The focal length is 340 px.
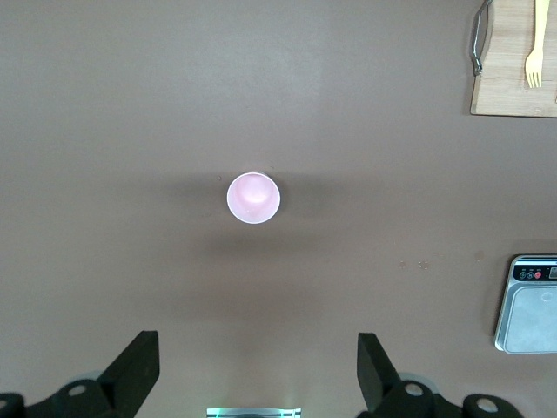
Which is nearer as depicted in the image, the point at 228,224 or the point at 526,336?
the point at 228,224

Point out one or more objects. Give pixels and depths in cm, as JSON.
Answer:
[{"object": "pink cup", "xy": [253, 198], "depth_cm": 56.6}]

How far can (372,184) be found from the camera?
57.6 cm

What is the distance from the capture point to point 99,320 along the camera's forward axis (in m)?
0.621

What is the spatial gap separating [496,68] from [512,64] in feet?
0.079

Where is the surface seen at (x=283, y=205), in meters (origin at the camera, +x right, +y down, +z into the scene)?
(0.004, -0.013, 0.579)

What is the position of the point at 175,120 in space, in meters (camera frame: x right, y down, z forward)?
(-0.167, -0.146, 0.532)

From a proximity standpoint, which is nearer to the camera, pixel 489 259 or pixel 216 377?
pixel 489 259

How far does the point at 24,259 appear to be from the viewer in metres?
0.581

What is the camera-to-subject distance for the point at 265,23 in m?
0.500

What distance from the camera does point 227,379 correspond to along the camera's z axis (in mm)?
671

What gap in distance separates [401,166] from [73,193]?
0.550 m

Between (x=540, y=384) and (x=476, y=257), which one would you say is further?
(x=540, y=384)

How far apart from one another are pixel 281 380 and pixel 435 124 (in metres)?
0.563

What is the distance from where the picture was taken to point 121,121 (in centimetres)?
52.8

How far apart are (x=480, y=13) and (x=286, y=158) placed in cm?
36.6

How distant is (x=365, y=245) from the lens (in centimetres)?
60.6

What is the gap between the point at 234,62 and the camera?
1.683 ft
